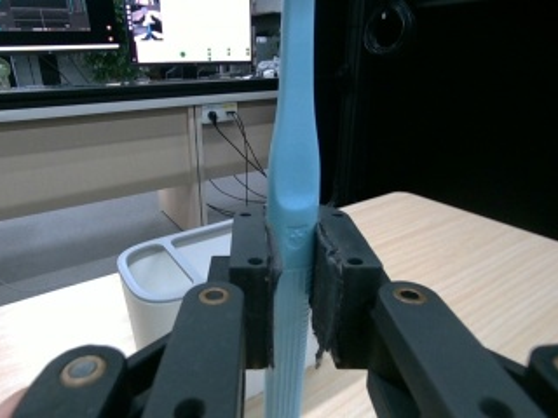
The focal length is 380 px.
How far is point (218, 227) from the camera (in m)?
0.290
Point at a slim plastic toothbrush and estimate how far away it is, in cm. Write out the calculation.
Pixel: (292, 209)
Edge pixels: (267, 208), (318, 209)
Span in the image = sqrt((318 - 267)^2 + (209 - 208)^2) = 51 px
Real span ≈ 1.2 cm
Distance = focal length * real span / span in the image = 380 * 1.2 / 51 = 8.9 cm
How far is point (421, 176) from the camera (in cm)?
125.1
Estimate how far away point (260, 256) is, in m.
0.079
